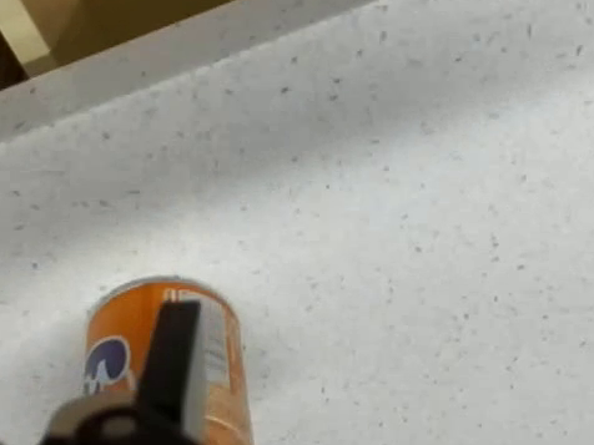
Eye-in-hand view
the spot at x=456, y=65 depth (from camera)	0.290 m
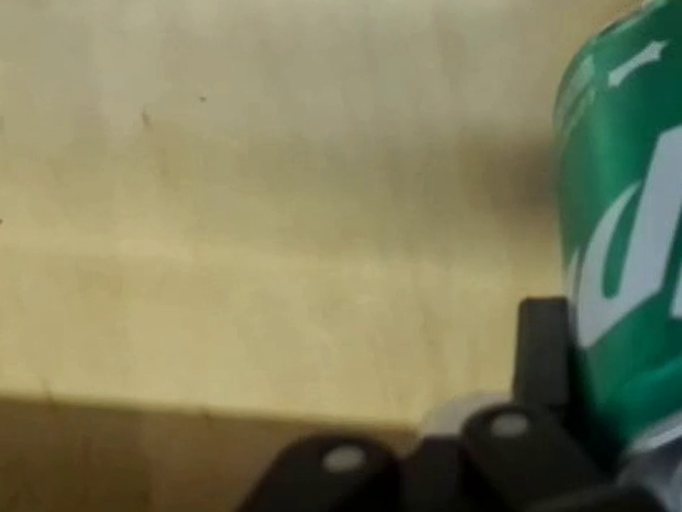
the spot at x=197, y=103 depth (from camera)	0.246 m
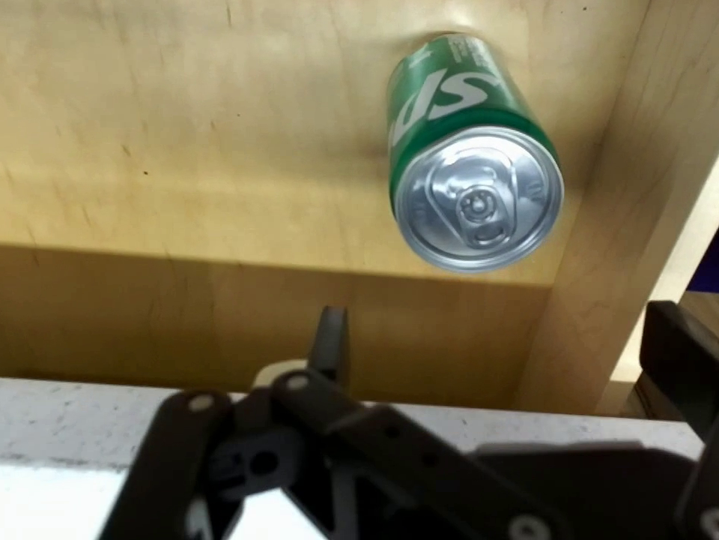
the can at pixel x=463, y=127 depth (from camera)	0.161 m
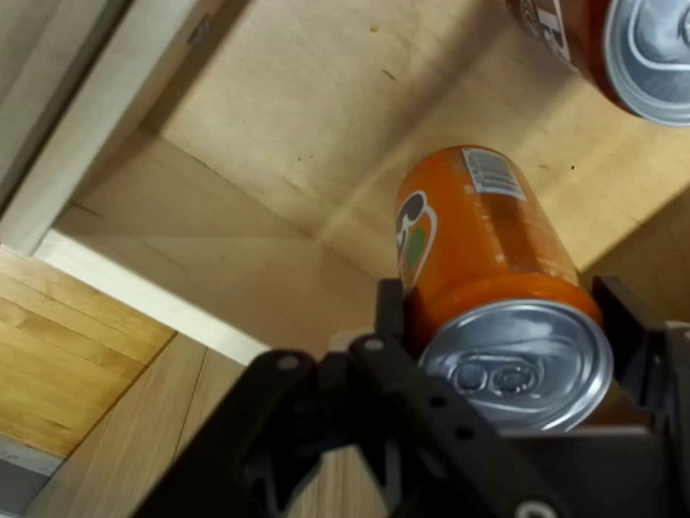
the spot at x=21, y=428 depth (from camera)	1.407 m
